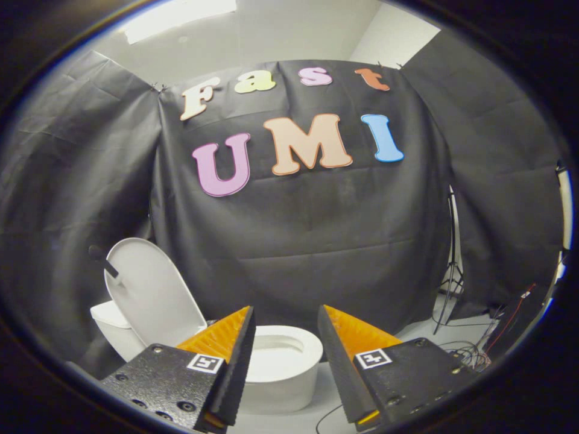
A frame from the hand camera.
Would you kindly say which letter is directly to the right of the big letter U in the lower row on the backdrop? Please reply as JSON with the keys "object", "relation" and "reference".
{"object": "letter M", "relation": "next to", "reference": "letter U"}
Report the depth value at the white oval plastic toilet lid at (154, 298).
44.2 centimeters
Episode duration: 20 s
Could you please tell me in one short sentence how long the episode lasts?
The episode lasts 20 seconds.
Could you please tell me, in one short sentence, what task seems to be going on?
The gripper seems to be working at a toilet, perhaps to move its lid.
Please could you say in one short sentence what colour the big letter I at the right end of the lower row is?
The big letter I is blue.
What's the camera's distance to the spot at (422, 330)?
75.1 centimeters
